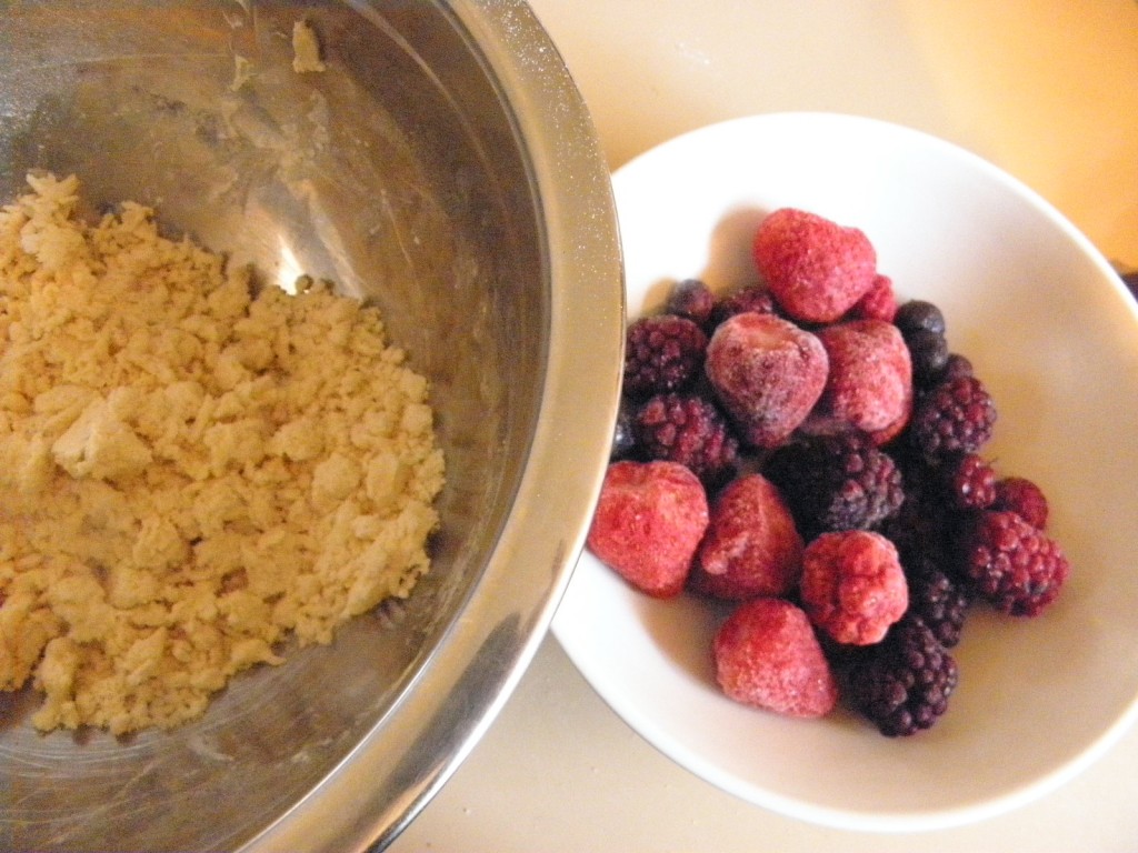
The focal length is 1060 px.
I'm wondering whether the red strawberry at pixel <649, 524> is less wide than 10 millimeters. Reply YES or NO.
=> NO.
Teleop here, how wide is the frozen blackberry at pixel <837, 482> so I can set the jaws?
=> About 20 millimeters.
Measure longest side of the frozen blackberry at pixel <837, 482>.
=> About 29 millimeters.
How far is the frozen blackberry at pixel <837, 482> from where the picture was taken?
=> About 212 millimeters.
Judging by the image, how wide do you think the frozen strawberry at pixel <765, 374> is?
=> About 24 millimeters.
Estimate how far from the lens the frozen strawberry at pixel <765, 374> is.
=> About 212 millimeters.
Estimate depth: the red strawberry at pixel <649, 524>.
=> About 205 millimeters.
